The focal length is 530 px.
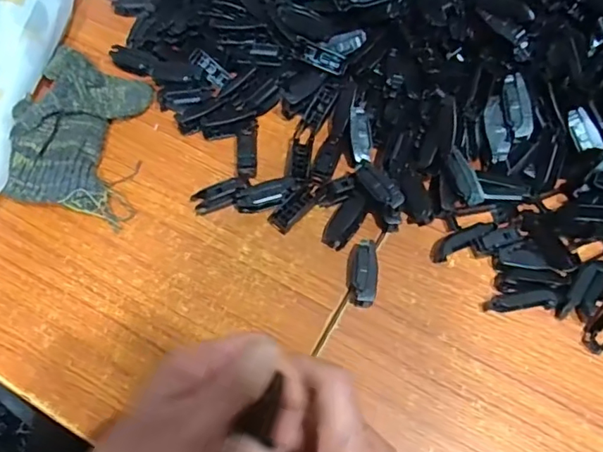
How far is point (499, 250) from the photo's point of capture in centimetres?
40.1

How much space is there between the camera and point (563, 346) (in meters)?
0.38

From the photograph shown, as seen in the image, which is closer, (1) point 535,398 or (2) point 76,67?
(1) point 535,398

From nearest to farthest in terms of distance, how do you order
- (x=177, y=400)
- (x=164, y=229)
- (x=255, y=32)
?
1. (x=177, y=400)
2. (x=164, y=229)
3. (x=255, y=32)

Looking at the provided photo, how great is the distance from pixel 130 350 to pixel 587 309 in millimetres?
331

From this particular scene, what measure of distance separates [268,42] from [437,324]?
0.911 ft

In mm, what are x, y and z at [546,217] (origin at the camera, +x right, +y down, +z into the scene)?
(190, -7, 410)

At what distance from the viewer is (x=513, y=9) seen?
39.9 cm

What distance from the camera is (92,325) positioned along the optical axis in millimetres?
385

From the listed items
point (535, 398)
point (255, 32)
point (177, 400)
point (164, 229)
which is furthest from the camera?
point (255, 32)

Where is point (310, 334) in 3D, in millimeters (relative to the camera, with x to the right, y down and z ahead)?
(6, 78, 383)

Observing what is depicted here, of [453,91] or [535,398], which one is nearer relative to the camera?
[535,398]

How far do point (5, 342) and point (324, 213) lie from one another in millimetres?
253

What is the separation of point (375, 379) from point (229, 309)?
116mm

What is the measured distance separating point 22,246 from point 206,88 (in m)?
0.20

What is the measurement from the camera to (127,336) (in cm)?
38.2

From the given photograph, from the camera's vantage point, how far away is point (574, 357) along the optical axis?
380 mm

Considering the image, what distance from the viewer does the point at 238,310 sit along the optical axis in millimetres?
391

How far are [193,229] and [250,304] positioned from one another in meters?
0.08

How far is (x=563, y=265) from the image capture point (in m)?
0.40

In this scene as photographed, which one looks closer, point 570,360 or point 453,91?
point 570,360

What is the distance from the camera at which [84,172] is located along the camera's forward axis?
0.42 meters

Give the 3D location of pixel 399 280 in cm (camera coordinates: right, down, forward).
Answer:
(7.4, 4.1, 40.0)
